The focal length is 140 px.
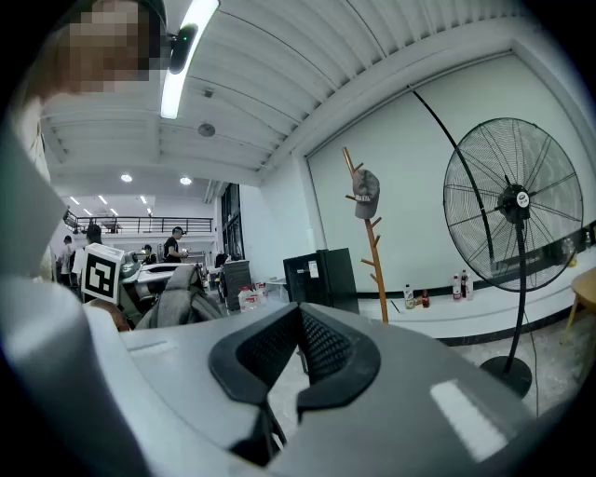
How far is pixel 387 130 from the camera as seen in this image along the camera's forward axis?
1220 mm

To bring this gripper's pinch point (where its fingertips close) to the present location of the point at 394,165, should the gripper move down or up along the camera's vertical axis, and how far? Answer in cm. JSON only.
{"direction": "up", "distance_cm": 77.6}

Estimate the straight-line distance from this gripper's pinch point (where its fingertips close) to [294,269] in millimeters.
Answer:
932

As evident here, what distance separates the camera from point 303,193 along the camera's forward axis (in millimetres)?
1929

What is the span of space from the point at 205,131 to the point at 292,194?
4.669ft

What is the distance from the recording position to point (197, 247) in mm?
5701

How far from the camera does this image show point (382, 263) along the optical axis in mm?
1336

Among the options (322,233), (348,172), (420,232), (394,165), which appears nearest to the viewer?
(420,232)

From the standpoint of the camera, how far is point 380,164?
133.1cm

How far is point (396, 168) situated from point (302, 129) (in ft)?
4.747

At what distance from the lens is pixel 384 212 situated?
133.2cm

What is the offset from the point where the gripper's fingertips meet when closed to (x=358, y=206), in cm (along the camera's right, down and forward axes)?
(32.9, -21.2, 64.7)

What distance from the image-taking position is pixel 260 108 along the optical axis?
1437 millimetres

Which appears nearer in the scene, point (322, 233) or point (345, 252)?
point (345, 252)

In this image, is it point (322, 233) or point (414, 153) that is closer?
point (414, 153)

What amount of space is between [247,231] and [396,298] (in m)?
3.273

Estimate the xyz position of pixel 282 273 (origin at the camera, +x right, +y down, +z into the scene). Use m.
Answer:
(-0.310, 0.657, 2.304)

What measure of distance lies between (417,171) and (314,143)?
1.471 metres

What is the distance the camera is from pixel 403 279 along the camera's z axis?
116.2 cm

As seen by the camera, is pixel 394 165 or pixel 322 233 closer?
pixel 394 165

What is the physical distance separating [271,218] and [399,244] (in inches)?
81.04

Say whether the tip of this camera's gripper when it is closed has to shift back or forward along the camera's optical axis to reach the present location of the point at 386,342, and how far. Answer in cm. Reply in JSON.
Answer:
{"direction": "back", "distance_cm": 5.5}

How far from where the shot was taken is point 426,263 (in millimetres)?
1017

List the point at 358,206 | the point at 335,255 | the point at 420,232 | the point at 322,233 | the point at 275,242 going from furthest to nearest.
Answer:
the point at 275,242 → the point at 322,233 → the point at 420,232 → the point at 335,255 → the point at 358,206

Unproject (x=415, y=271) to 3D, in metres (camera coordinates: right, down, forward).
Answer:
(1.079, 0.349, 1.082)

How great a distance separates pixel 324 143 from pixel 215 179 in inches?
79.18

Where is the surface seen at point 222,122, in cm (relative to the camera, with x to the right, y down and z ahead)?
(-108.9, -154.7, 147.8)
